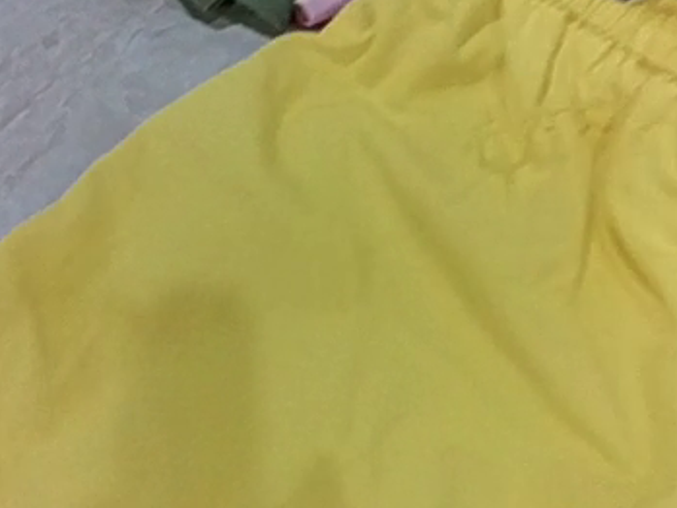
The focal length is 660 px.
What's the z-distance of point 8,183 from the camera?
341 mm
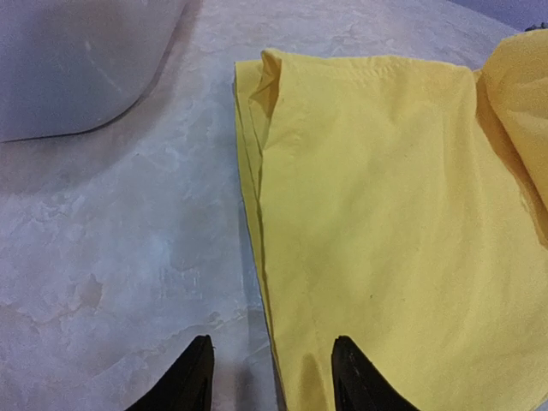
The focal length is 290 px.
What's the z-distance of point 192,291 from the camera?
154 mm
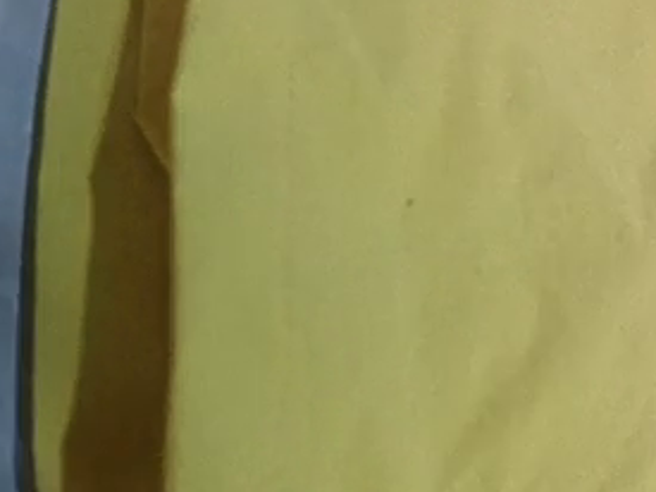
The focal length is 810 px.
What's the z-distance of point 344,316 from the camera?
124 mm
